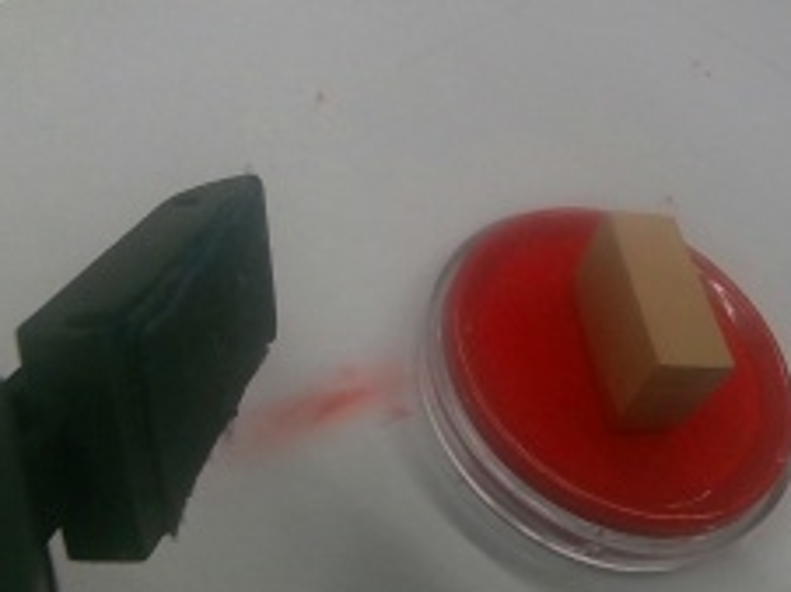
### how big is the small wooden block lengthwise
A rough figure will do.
4 centimetres.

